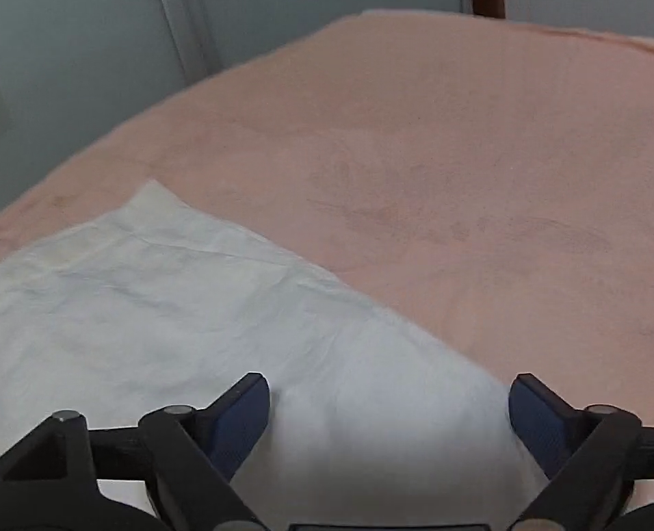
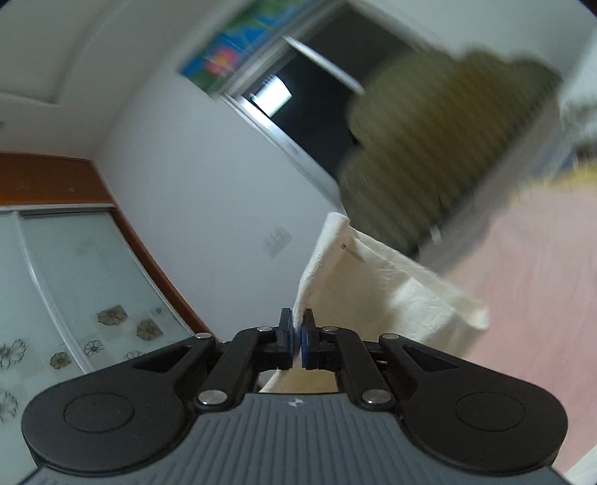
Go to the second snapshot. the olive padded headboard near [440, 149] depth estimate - 108 cm
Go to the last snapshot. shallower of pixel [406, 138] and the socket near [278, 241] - pixel [406, 138]
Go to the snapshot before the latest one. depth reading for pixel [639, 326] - 17 cm
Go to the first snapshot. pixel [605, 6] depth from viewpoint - 99 cm
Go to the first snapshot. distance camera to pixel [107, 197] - 35 cm
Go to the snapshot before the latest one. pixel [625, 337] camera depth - 17 cm
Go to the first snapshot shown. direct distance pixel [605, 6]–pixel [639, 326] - 118 cm
